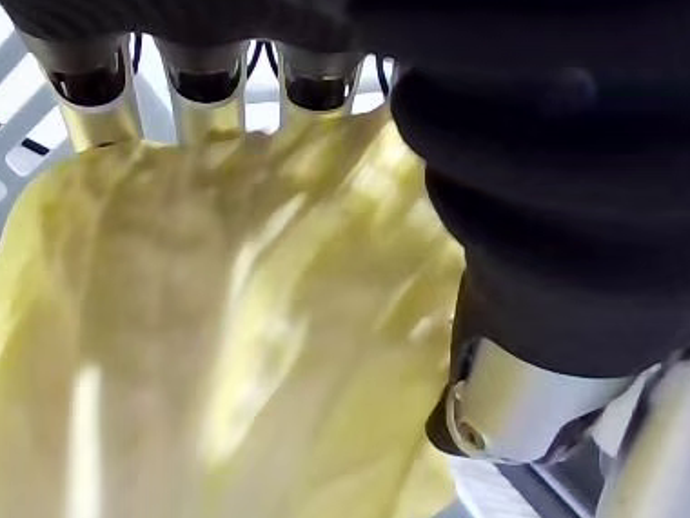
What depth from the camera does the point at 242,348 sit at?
113 millimetres

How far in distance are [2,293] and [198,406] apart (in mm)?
52

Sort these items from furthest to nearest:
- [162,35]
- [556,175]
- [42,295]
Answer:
[42,295], [162,35], [556,175]

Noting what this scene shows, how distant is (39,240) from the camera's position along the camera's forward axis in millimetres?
118

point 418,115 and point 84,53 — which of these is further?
point 84,53

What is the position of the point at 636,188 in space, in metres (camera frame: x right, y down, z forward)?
(0.031, -0.007, 0.059)

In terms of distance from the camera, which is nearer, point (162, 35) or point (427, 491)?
point (162, 35)

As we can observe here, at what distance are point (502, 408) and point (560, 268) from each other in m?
0.038

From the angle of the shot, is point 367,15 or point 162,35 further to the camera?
point 162,35

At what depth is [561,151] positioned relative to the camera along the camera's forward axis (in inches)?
2.40

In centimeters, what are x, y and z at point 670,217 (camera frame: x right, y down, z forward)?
(3.6, -0.4, 6.2)

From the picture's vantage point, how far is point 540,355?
8.7cm

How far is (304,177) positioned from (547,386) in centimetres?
6.9

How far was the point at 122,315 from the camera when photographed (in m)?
0.116

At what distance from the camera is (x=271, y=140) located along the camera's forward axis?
0.427 feet

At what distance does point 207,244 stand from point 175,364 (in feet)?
0.087

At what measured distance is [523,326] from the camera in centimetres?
8.4

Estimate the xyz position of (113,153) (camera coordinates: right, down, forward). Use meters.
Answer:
(-0.053, -0.024, 0.124)

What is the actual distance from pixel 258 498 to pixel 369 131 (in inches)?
3.36

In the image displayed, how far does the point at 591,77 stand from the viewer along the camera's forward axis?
0.190ft

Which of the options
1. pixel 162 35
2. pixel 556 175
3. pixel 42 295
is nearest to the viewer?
pixel 556 175

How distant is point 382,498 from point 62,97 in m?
0.111

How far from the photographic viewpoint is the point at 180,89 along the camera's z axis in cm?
12.4
